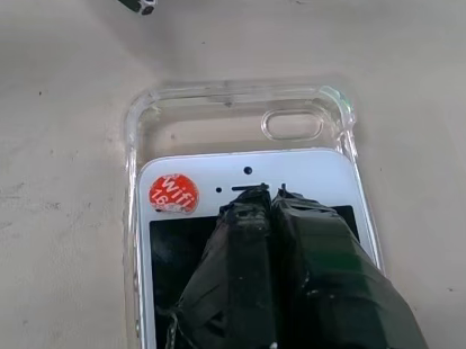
<question>Suppose I mirror this picture across its horizontal axis. Would the white smartphone at column 320, row 177 then appear on the left or right?
[A] right
[B] left</question>
<answer>A</answer>
<question>In the camera image, the white smartphone at column 320, row 177 is absent from which side of the round red sticker at column 172, row 194: right or left?
[A] left
[B] right</question>
<answer>A</answer>
